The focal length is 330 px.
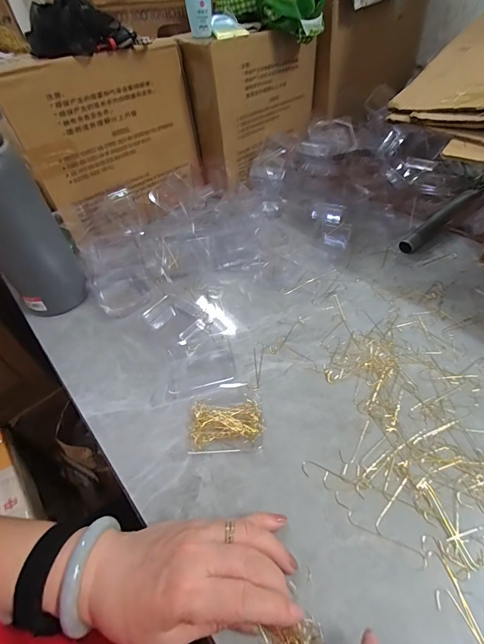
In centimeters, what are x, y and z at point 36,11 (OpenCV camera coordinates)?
(-27.3, -41.6, 40.8)

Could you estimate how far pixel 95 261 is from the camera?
513 mm

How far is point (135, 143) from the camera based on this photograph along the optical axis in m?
0.533

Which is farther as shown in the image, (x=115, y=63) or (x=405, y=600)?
(x=115, y=63)

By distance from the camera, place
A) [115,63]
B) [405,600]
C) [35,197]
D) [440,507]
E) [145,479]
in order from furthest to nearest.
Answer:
[115,63] → [35,197] → [145,479] → [440,507] → [405,600]

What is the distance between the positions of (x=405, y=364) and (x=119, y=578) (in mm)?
330

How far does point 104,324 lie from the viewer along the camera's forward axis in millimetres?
469

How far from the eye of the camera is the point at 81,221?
1.796ft

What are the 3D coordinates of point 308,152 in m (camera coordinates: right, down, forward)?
(0.127, -0.324, 0.578)

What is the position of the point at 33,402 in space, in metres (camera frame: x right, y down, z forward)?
(-0.443, 0.163, 0.769)

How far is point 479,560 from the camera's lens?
0.271 m

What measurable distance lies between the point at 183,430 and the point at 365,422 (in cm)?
18.9

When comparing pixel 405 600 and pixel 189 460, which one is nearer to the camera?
pixel 405 600

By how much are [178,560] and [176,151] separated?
58.8cm

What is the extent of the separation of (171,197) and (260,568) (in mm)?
569

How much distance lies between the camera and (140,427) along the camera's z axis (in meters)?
0.371

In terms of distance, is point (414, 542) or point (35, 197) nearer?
point (414, 542)

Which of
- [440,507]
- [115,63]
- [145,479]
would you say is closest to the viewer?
[440,507]

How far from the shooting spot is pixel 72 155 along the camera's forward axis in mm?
479

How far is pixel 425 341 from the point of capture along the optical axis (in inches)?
15.83

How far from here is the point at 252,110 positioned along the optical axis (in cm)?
57.7

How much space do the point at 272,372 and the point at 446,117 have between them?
0.383 meters

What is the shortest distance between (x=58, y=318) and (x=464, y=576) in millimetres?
526
